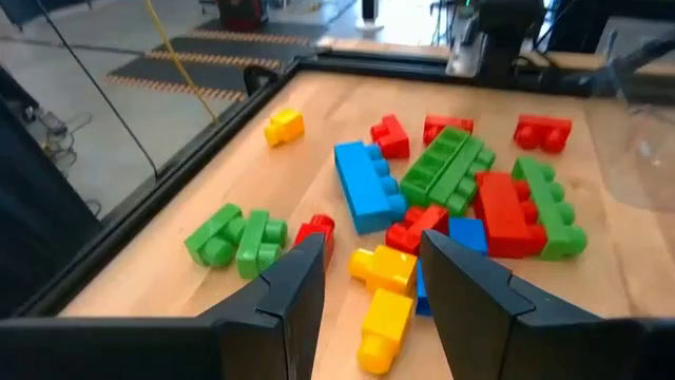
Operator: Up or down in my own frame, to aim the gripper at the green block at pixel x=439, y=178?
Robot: In the gripper's frame, the vertical direction toward the green block at pixel x=439, y=178 is down.
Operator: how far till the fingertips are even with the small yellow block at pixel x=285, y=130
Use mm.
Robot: The small yellow block at pixel x=285, y=130 is 400 mm ahead.
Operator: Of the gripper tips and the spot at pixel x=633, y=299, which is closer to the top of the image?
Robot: The gripper tips are closer to the top edge than the spot at pixel x=633, y=299.
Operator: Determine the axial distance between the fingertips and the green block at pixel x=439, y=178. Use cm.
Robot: The green block at pixel x=439, y=178 is 26.4 cm ahead.
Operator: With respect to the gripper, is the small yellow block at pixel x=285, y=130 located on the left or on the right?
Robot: My answer: left.
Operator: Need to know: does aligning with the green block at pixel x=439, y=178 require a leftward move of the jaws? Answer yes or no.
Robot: No
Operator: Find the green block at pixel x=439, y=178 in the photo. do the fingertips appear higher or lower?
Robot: The fingertips are lower in the photo.
